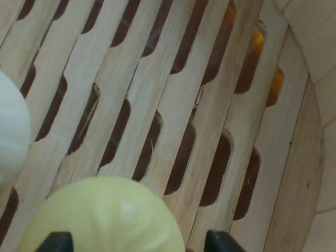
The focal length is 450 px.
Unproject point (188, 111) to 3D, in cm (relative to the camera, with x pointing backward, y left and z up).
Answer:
(-18.9, -0.8, 0.6)

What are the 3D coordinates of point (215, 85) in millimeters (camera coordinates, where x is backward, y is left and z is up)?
(-194, -20, 17)

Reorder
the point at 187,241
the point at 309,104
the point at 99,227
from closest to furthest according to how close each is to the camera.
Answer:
1. the point at 99,227
2. the point at 187,241
3. the point at 309,104

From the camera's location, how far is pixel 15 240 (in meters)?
0.16

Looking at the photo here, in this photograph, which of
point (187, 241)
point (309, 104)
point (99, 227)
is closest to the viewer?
point (99, 227)

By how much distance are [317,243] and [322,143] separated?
41mm

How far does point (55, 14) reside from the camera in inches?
7.63

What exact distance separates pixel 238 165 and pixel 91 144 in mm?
60

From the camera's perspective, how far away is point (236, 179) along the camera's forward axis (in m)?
0.18

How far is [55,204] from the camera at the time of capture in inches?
5.40

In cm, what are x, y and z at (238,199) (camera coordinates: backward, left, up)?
(-18.0, -2.8, -2.9)

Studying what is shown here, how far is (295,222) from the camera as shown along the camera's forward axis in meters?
0.18

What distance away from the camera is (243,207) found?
18.1 centimetres

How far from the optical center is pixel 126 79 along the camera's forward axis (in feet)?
0.62

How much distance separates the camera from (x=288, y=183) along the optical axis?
184mm

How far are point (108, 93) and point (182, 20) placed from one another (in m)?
0.05

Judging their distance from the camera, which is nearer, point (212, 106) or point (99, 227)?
point (99, 227)

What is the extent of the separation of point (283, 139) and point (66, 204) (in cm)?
9.7

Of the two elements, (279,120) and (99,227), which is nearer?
(99,227)

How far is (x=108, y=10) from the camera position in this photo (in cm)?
19.8

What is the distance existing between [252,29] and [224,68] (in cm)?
2.2

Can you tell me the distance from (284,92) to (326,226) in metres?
0.06
